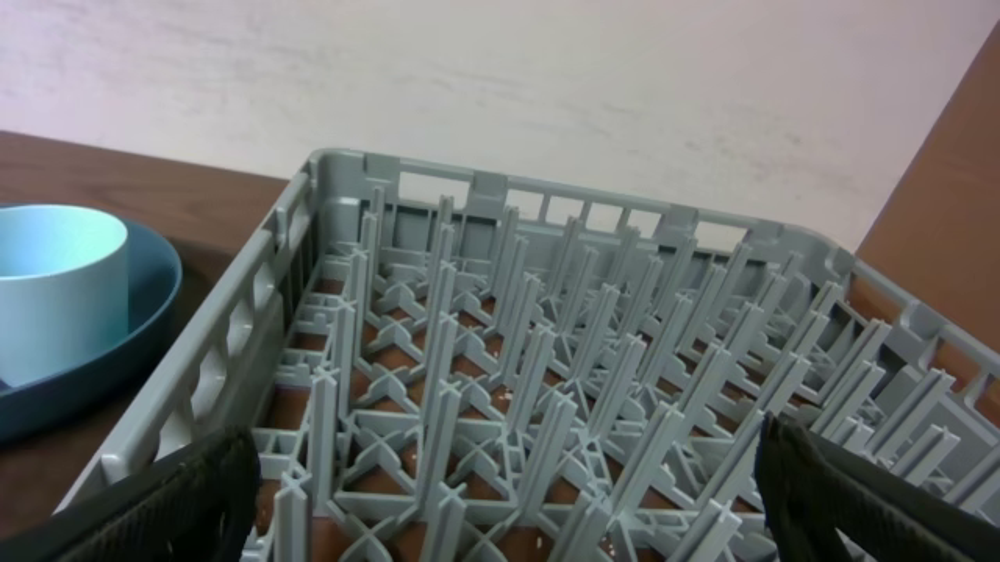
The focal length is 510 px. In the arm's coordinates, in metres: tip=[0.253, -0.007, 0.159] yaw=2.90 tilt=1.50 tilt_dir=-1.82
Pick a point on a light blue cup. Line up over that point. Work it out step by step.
Light blue cup: at (64, 242)
Spot straight below the gripper: below the image
Error right in the image ≈ -0.235 m
Error up in the image ≈ 0.191 m
Image right, in the arm's axes = (cos(yaw), sin(yaw)) = (cos(2.90), sin(2.90)) = (-0.971, 0.239)
Image up, in the arm's axes = (-sin(yaw), cos(yaw)) = (-0.239, -0.971)
Move = error right × image right + error up × image up = -0.235 × (-0.971, 0.239) + 0.191 × (-0.239, -0.971) = (0.183, -0.242) m
Goal = tip + move = (0.253, -0.007) + (0.183, -0.242) = (0.436, -0.249) m
Length of the move = √(0.183² + (-0.242)²) = 0.303 m
Already lined up (within 0.02 m)? 0.303 ≥ 0.02, so no
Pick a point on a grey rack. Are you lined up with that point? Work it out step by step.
Grey rack: at (502, 372)
Spot straight below the gripper: below the image
Error right in the image ≈ 0.029 m
Error up in the image ≈ 0.212 m
Image right, in the arm's axes = (cos(yaw), sin(yaw)) = (cos(2.90), sin(2.90)) = (-0.971, 0.239)
Image up, in the arm's axes = (-sin(yaw), cos(yaw)) = (-0.239, -0.971)
Move = error right × image right + error up × image up = 0.029 × (-0.971, 0.239) + 0.212 × (-0.239, -0.971) = (-0.079, -0.199) m
Goal = tip + move = (0.253, -0.007) + (-0.079, -0.199) = (0.174, -0.206) m
Length of the move = √((-0.079)² + (-0.199)²) = 0.214 m
Lined up (within 0.02 m)? 0.214 ≥ 0.02, so no
